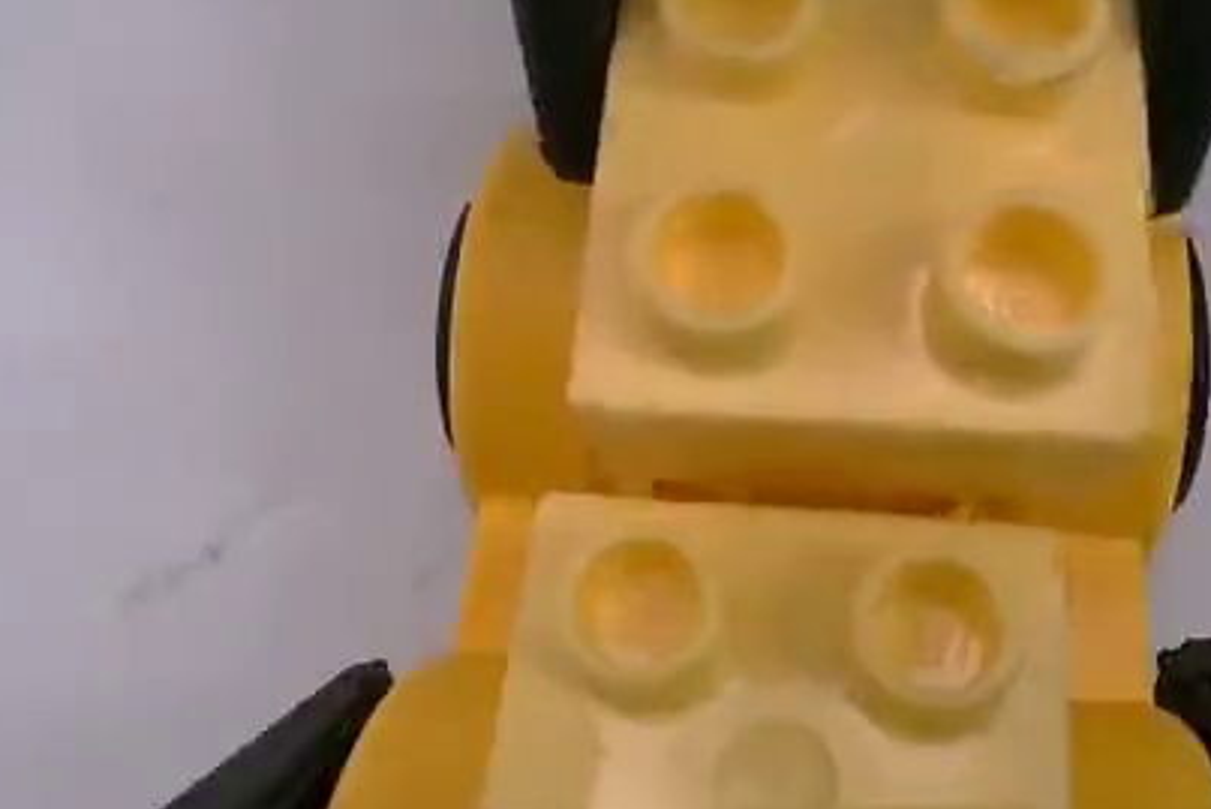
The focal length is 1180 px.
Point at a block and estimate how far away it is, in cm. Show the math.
Pixel: (863, 272)
Endpoints: (599, 174), (1146, 199)
Size in the image = √((1146 - 599)² + (199 - 174)²) = 548 px
Real size ≈ 3.3 cm
Depth = focal length × real size / size in the image = 1180 × 3.3 / 548 = 7.1 cm
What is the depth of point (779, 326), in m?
0.066
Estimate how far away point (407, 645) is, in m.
0.106
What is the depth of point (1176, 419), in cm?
8.6
